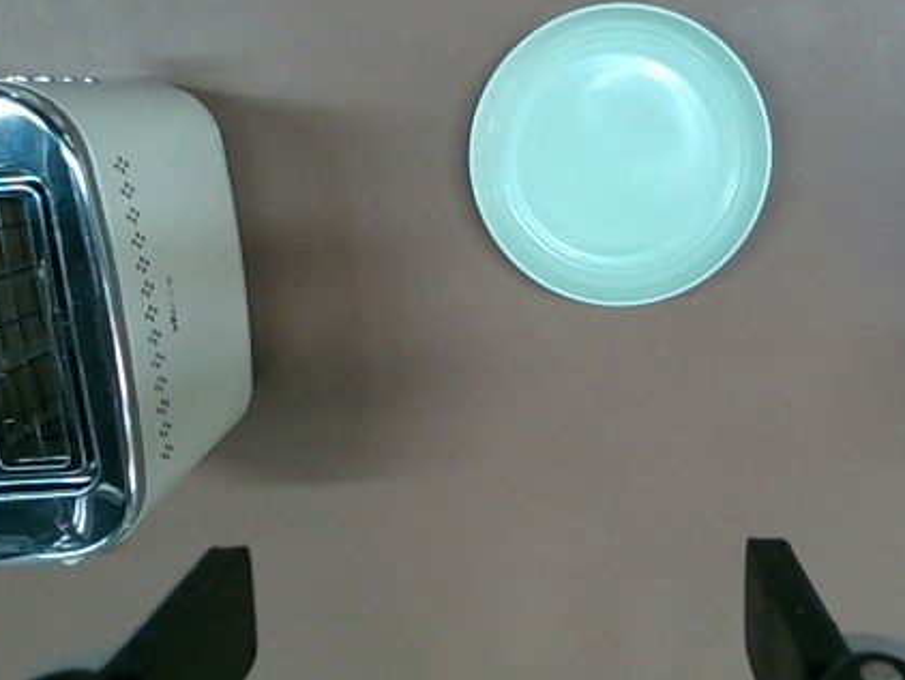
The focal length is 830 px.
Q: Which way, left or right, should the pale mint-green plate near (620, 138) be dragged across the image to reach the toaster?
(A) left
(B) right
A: A
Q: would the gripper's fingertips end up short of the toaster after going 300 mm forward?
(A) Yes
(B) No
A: B
